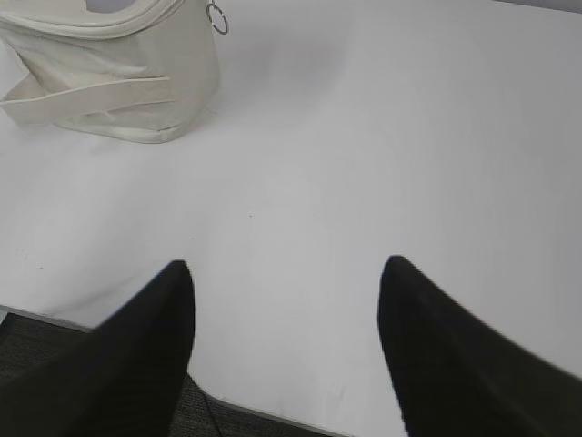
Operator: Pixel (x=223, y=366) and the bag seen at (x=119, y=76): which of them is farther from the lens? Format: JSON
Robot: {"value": "bag seen at (x=119, y=76)"}
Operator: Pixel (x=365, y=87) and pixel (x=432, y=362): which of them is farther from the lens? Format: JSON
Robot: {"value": "pixel (x=365, y=87)"}
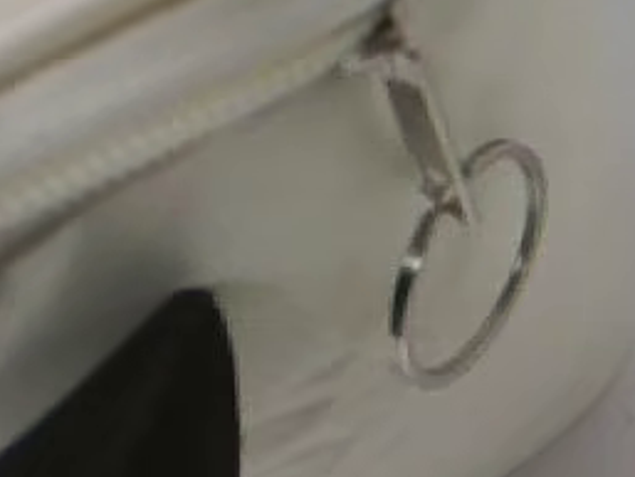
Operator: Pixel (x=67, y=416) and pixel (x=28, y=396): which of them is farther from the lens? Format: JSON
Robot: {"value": "pixel (x=28, y=396)"}
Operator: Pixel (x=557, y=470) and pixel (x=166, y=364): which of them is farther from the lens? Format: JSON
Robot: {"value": "pixel (x=557, y=470)"}
